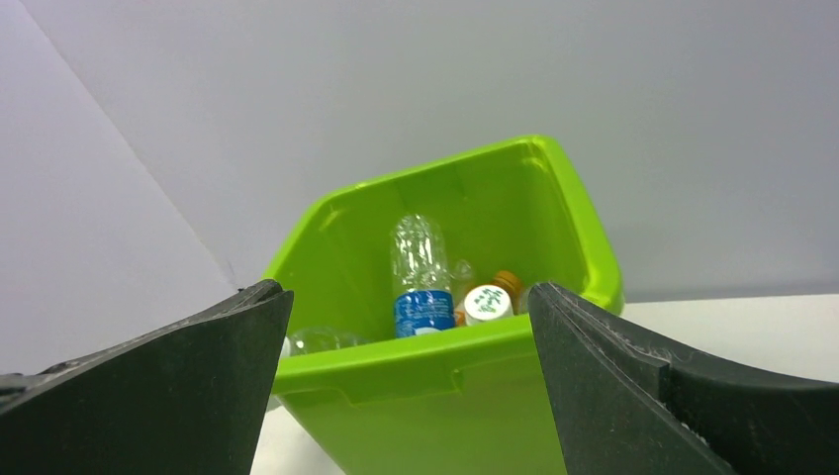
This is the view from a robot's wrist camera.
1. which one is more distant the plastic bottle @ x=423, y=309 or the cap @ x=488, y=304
It's the plastic bottle.
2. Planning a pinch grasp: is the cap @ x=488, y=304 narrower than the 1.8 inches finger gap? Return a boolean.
True
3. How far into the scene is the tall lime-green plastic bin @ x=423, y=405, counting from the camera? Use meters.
I'd say 0.307 meters.
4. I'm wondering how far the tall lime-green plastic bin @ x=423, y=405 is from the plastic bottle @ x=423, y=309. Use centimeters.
I'd say 14.2 centimeters.
